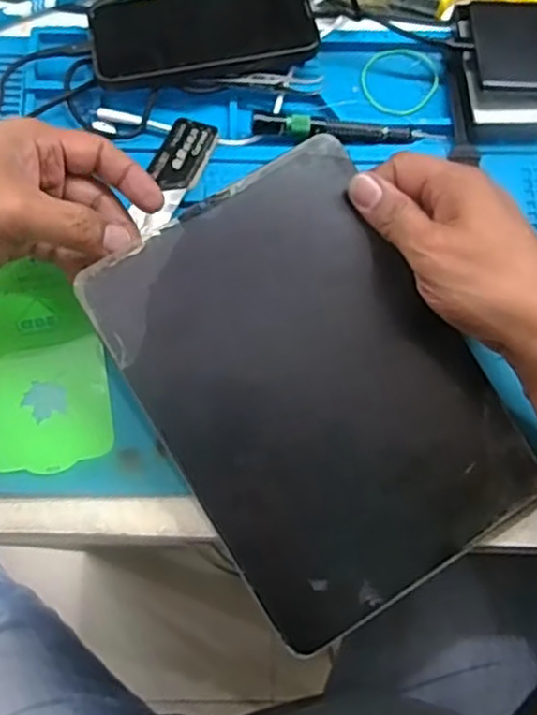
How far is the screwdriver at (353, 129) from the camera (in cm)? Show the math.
Edge pixels: (251, 120), (425, 137)
Physical span parallel to the image plane ≈ 11.6 cm
Span in pixels = sqrt((425 - 251)^2 + (137 - 120)^2) = 175 px
Focal length ≈ 710 px
Depth = focal length * physical span / span in pixels = 710 * 11.6 / 175 = 47.1 cm
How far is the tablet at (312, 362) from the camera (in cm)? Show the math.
Edge pixels: (196, 205), (428, 577)
Physical span parallel to the image plane ≈ 24.8 cm
Span in pixels = sqrt((428 - 196)^2 + (577 - 205)^2) = 438 px
Depth = focal length * physical span / span in pixels = 710 * 24.8 / 438 = 40.2 cm
